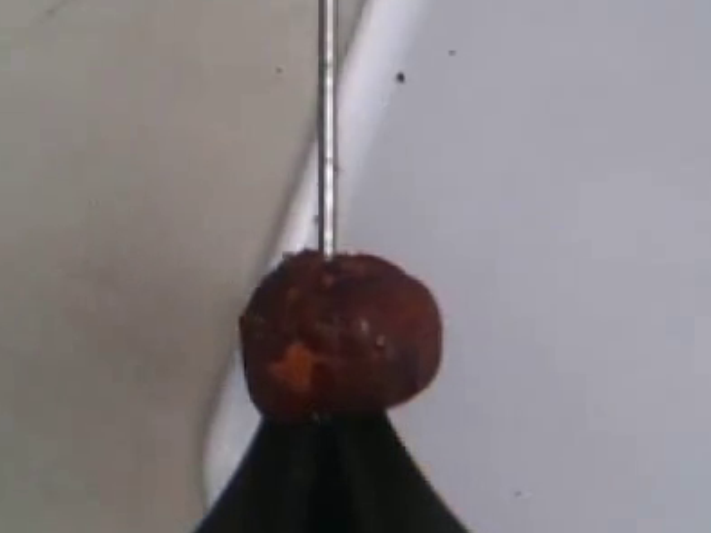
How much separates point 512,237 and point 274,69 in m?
0.139

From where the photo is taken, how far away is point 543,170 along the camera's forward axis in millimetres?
260

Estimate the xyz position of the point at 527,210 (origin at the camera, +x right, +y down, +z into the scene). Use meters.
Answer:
(0.050, -0.016, 0.260)

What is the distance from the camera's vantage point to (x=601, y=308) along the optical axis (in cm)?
23.9

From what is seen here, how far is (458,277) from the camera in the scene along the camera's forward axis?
0.886 feet

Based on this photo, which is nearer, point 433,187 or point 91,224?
point 433,187

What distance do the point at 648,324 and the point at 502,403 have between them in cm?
4.6

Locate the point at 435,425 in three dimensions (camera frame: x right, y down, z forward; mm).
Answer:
(23, 46, 263)

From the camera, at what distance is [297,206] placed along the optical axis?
311 millimetres

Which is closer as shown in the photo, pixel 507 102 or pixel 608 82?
pixel 608 82

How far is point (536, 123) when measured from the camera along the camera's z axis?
266 millimetres

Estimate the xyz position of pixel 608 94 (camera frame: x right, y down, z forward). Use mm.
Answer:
(71, -48, 253)

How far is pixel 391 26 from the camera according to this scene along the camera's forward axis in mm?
309

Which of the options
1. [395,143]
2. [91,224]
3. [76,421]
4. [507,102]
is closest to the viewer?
[507,102]

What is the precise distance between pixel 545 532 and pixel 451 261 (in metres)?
0.081

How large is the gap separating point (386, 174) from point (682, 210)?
0.100 meters

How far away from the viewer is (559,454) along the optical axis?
0.237 metres

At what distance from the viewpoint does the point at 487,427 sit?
0.827 ft

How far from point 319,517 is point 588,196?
0.169 meters

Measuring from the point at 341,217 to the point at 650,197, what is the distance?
0.108 meters

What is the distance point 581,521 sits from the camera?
0.753ft

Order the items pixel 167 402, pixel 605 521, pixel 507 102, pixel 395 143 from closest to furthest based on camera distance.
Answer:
pixel 605 521 < pixel 507 102 < pixel 395 143 < pixel 167 402

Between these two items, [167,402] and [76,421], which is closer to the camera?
[167,402]
